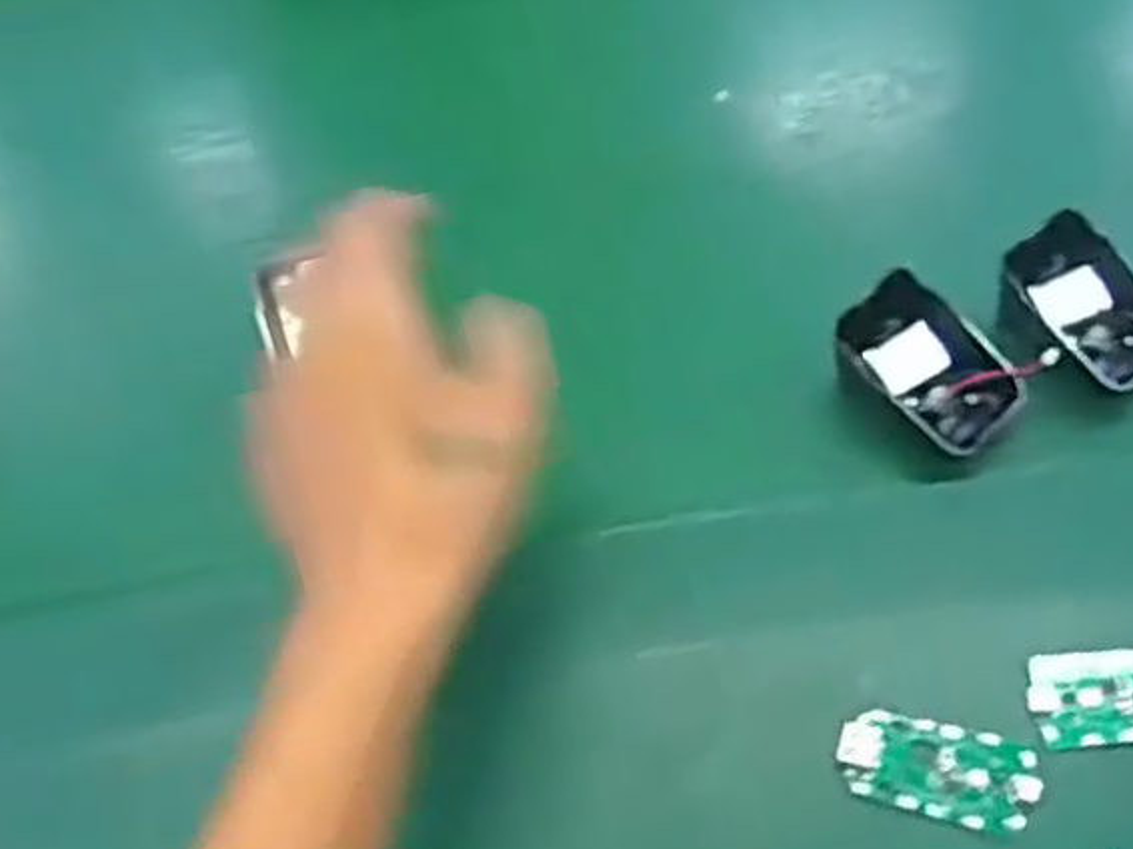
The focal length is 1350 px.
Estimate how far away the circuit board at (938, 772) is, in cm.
44.0
